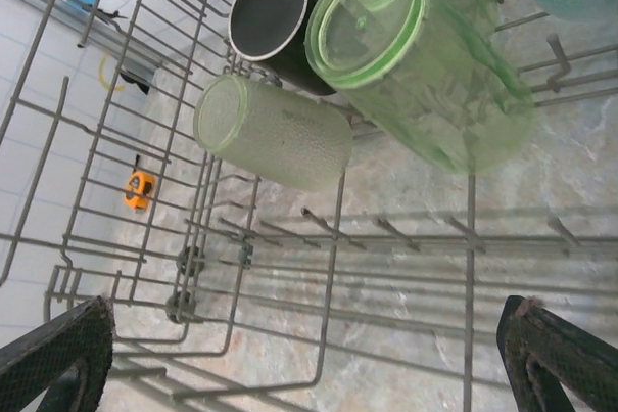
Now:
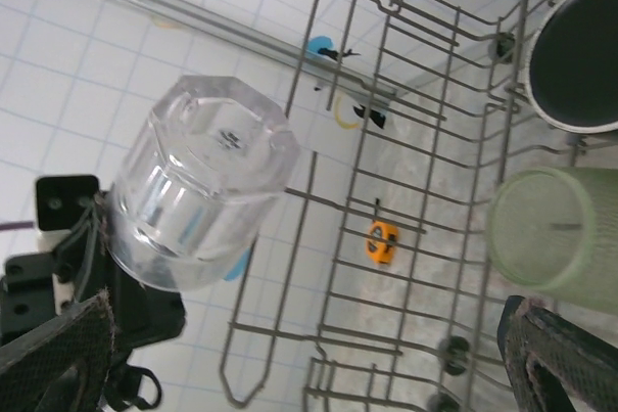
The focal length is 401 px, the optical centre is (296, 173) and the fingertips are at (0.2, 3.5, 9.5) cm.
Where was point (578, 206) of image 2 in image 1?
[240, 96]
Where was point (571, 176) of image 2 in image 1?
[240, 80]
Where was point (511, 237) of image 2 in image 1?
[207, 120]
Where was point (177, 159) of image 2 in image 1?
out of view
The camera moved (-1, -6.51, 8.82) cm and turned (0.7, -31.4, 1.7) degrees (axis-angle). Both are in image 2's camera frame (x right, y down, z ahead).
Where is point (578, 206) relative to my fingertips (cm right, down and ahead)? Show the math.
In image 1: (240, 96)
Lens distortion: small
Without the rotation = (240, 96) rotated by (-0.7, 31.4, -1.7) degrees = (467, 94)
Shift in y = 94 - 206 = -112 px
Pixels from centre = 94 - 173 = -79 px
Depth = (focal length · move down - pixels from centre · move ahead) / shift = (401 · (-6.51) - (-79) · 8.82) / (-112) = (-2610.51 - (-696.78)) / (-112) = -1913.73 / (-112) = 17.1 cm
Right of the camera ≈ 12.2 cm
Down from the camera ≈ 1.4 cm
Offset = (right, down, depth) - fingertips = (12.2, 1.4, 17.1) - (0.2, 3.5, 9.5) = (12.0, -2.1, 7.6) cm
Between the fingers? no
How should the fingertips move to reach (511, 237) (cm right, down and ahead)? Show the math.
In image 1: (207, 120)
Lens distortion: small
Without the rotation = (207, 120) rotated by (-0.7, 31.4, -1.7) degrees = (432, 123)
Shift in y = 123 - 237 = -114 px
Pixels from centre = 123 - 173 = -50 px
Depth = (focal length · move down - pixels from centre · move ahead) / shift = (401 · (-6.51) - (-50) · 8.82) / (-114) = (-2610.51 - (-441)) / (-114) = -2169.51 / (-114) = 19.0 cm
Right of the camera = (x - centre x) · depth / focal length = (511 - 296) · 19.0 / 401 = 10.2 cm
Down from the camera = (y - centre y) · depth / focal length = (237 - 173) · 19.0 / 401 = 3.0 cm
Offset = (right, down, depth) - fingertips = (10.2, 3.0, 19.0) - (0.2, 3.5, 9.5) = (10.0, -0.5, 9.5) cm
Between the fingers? no
